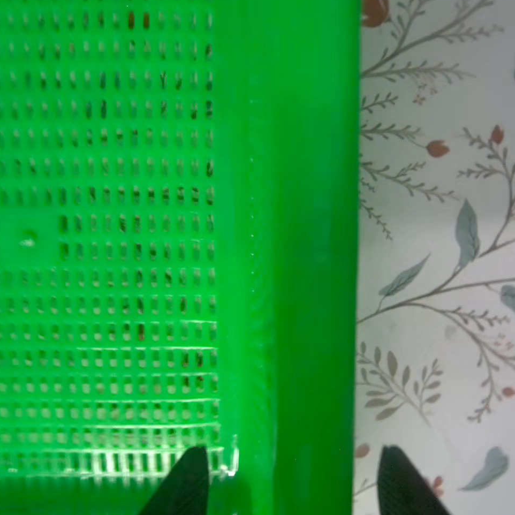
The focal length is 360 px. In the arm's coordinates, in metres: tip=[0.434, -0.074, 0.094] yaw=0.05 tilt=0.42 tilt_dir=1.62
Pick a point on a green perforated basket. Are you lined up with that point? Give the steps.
Green perforated basket: at (80, 124)
Spot straight below the gripper: (291, 367)
Error right in the picture ≈ -0.094 m
Error up in the picture ≈ 0.105 m
Picture right, in the arm's axes = (cos(yaw), sin(yaw)) = (cos(0.05), sin(0.05)) = (0.999, 0.050)
Picture up, in the arm's axes = (-sin(yaw), cos(yaw)) = (-0.050, 0.999)
Move = error right * picture right + error up * picture up = -0.094 * (0.999, 0.050) + 0.105 * (-0.050, 0.999) = (-0.099, 0.100) m
Target = tip + move = (0.434, -0.074) + (-0.099, 0.100) = (0.335, 0.026) m
Distance to move = sqrt((-0.099)^2 + 0.100^2) = 0.141 m
Lined up (within 0.02 m)? 0.141 >= 0.02, so no
